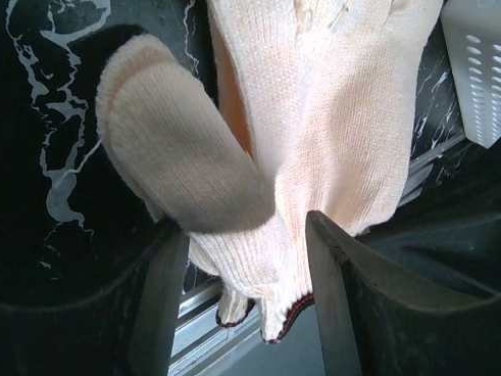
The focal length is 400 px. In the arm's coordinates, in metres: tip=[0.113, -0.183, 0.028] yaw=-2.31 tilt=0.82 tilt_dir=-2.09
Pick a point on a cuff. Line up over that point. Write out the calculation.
Cuff: pixel (256, 266)
Where the gripper would land: (246, 217)
Error right in the image ≈ -0.005 m, after correcting for the viewing angle (in raw pixels, the point is right of the landing spot)
Error up in the image ≈ -0.017 m
Image right, in the arm's axes = (cos(yaw), sin(yaw)) = (cos(-2.31), sin(-2.31)) = (-0.674, -0.739)
Image up, in the arm's axes = (-sin(yaw), cos(yaw)) = (0.739, -0.674)
Move = error right × image right + error up × image up = -0.005 × (-0.674, -0.739) + (-0.017) × (0.739, -0.674) = (-0.009, 0.015) m
New position = tip + move = (0.113, -0.183) + (-0.009, 0.015) = (0.104, -0.168) m
Distance to move = √((-0.009)² + 0.015²) = 0.017 m
Lined up before the move (within 0.02 m)? 0.017 < 0.02, so yes
